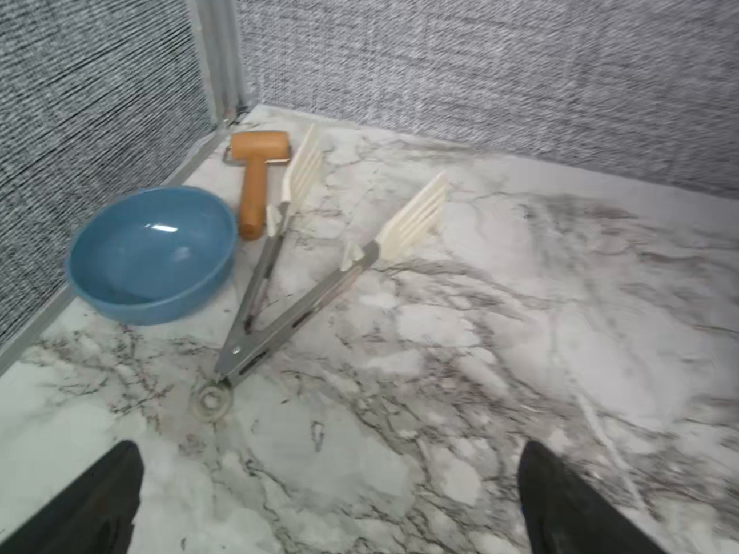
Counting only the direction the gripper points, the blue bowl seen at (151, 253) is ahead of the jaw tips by 20.3 cm.
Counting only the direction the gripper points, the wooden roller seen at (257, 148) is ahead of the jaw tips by 32.3 cm.
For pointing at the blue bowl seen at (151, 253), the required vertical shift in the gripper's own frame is down.
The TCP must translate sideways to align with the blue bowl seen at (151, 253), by 13.4 cm to the left.
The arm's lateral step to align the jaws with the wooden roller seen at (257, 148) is 6.3 cm to the left.
